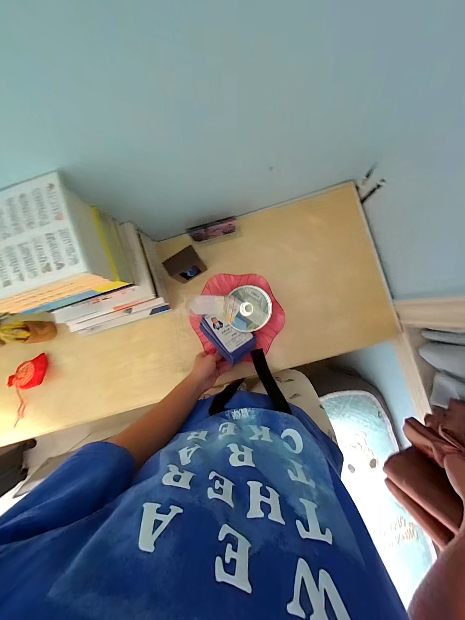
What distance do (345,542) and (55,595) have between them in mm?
225

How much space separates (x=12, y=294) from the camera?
332 millimetres

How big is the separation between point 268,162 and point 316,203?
0.942ft

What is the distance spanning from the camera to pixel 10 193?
31.6 centimetres

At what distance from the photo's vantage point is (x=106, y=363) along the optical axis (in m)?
0.65

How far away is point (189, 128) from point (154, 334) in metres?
0.60

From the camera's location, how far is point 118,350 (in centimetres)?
64.0

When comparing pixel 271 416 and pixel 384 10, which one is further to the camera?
pixel 384 10

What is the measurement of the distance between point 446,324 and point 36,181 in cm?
80.7

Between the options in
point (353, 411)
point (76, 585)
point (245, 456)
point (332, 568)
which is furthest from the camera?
point (353, 411)

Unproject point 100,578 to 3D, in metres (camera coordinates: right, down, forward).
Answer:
(-0.087, 0.178, 0.148)

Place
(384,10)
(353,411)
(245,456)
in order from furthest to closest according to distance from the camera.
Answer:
(353,411) > (384,10) > (245,456)

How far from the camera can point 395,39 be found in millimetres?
541

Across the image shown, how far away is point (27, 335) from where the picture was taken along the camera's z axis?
565 millimetres

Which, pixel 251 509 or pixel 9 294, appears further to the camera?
pixel 9 294

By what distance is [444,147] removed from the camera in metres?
0.54

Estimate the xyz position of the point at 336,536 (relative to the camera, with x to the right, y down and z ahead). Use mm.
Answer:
(96, 210, 207)

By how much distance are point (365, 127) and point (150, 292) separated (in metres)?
0.76

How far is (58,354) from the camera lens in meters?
0.65

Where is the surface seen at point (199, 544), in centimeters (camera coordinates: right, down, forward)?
(-2.5, 18.3, 17.3)

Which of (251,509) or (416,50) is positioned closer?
(251,509)

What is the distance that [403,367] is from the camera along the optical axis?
0.64 m

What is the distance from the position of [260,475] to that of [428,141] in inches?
32.61
